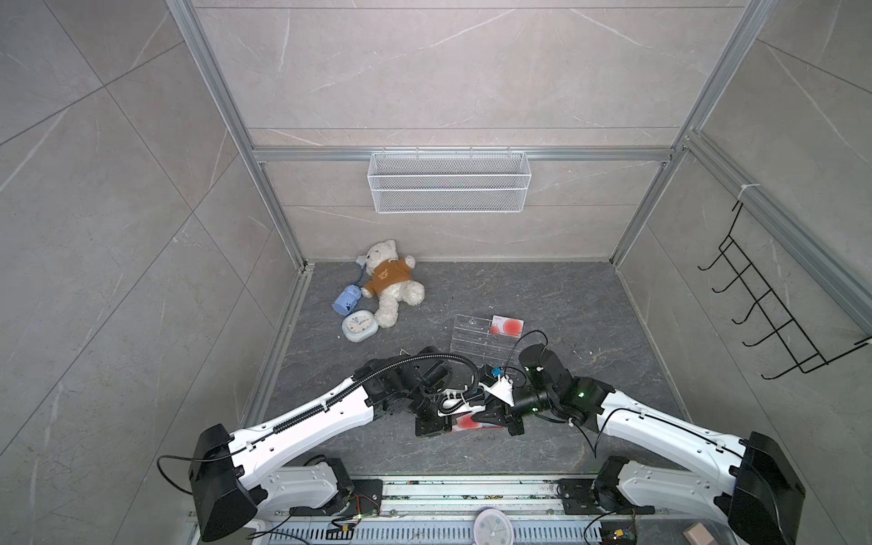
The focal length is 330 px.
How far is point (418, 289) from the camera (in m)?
0.99
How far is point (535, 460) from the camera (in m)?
0.80
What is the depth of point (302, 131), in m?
0.90
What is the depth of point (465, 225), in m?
1.16
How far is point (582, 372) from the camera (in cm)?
95.9
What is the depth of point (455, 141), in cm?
92.1
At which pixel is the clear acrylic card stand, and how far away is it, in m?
(472, 333), 0.969 m
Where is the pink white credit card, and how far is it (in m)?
(500, 325), 0.944 m
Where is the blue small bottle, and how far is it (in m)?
(345, 303), 1.046 m
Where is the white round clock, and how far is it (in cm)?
(492, 526), 69.8 cm
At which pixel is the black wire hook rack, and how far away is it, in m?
(746, 270), 0.739 m
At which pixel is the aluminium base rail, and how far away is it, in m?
(407, 511), 0.743 m
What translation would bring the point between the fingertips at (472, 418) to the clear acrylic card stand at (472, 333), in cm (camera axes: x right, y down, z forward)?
2.3, -14.9, 25.7
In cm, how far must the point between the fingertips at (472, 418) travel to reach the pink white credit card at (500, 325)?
30.7
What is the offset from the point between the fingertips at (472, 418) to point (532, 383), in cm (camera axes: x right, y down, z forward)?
11.0, -9.6, -7.3
